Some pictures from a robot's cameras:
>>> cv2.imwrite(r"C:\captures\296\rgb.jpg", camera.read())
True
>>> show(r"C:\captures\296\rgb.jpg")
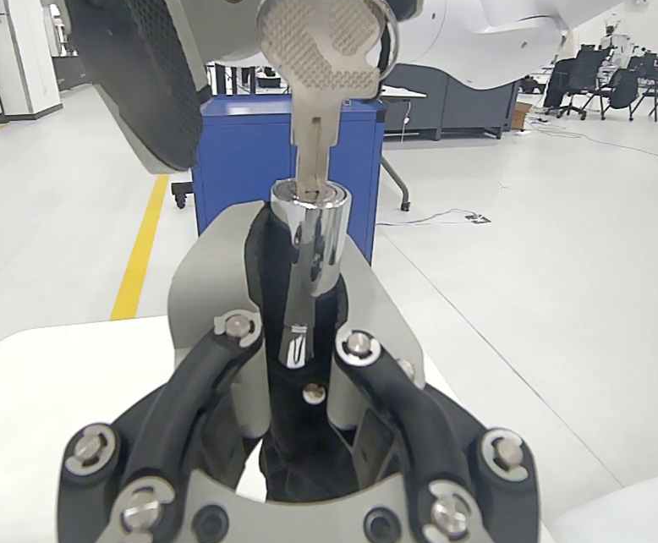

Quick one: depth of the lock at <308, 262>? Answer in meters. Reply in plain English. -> The lock at <308, 262> lies at roughly 0.1 meters from the camera.
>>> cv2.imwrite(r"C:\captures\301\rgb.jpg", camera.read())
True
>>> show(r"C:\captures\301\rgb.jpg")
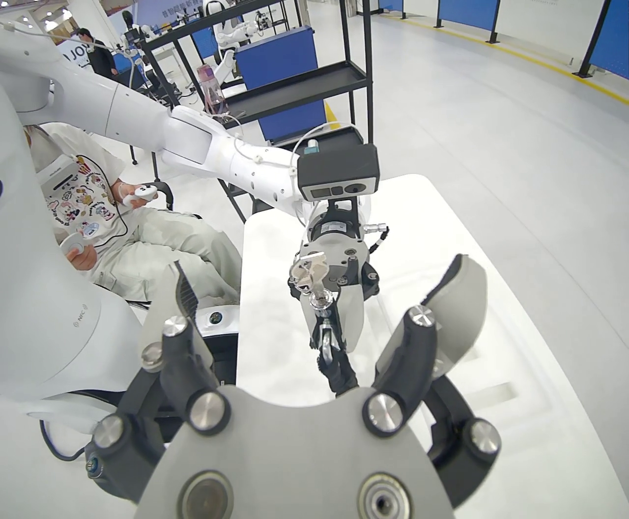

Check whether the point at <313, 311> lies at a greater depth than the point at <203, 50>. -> nope
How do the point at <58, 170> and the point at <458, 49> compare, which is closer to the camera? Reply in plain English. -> Comparing how far the point at <58, 170> and the point at <458, 49> are from the camera, the nearer is the point at <58, 170>.
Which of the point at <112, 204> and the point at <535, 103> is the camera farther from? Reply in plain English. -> Of the point at <112, 204> and the point at <535, 103>, the camera is farther from the point at <535, 103>.
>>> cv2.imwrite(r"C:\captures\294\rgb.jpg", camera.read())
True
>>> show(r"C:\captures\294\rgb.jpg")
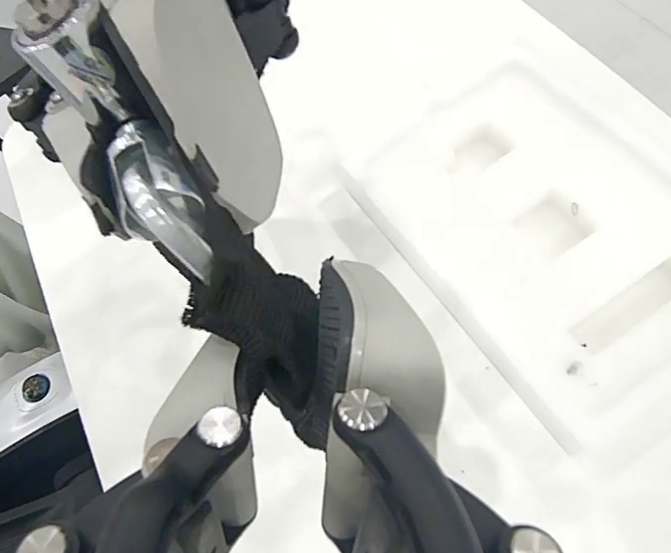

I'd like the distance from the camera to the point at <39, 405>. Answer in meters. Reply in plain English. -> By my estimate, the point at <39, 405> is 0.7 meters from the camera.
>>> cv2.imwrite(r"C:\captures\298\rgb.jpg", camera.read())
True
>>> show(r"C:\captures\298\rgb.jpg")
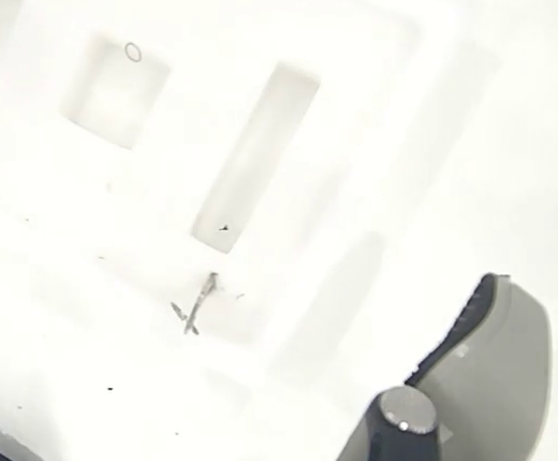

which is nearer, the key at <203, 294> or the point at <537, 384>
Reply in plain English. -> Of the key at <203, 294> and the point at <537, 384>, nearest the camera position is the point at <537, 384>.
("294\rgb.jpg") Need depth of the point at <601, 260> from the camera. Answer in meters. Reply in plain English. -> In camera coordinates, the point at <601, 260> has a depth of 0.4 meters.
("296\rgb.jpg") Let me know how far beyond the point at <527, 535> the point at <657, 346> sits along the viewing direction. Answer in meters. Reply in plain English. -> With the point at <527, 535> set to zero depth, the point at <657, 346> sits at 1.5 meters.
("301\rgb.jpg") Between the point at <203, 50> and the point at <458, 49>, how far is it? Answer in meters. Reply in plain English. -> The straight-line distance between the point at <458, 49> and the point at <203, 50> is 3.6 meters.
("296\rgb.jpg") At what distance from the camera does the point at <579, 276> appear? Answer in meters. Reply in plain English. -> The distance between the camera and the point at <579, 276> comes out to 2.0 meters.
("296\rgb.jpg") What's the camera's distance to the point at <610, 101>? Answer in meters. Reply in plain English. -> The camera is separated from the point at <610, 101> by 5.4 meters.
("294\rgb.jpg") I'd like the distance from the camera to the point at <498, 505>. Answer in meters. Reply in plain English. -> Seen from the camera, the point at <498, 505> lies at a depth of 0.3 meters.
